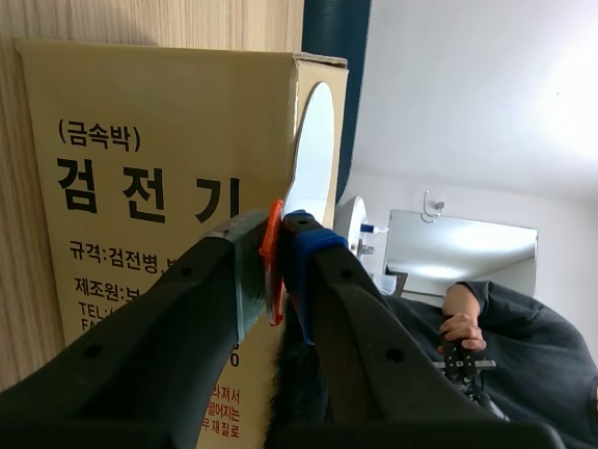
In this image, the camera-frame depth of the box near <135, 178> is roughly 14.8 cm.
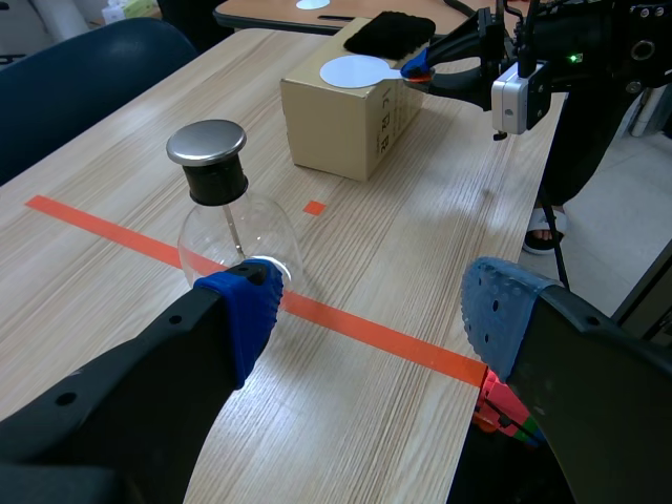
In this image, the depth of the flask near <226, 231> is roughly 29.0 cm.
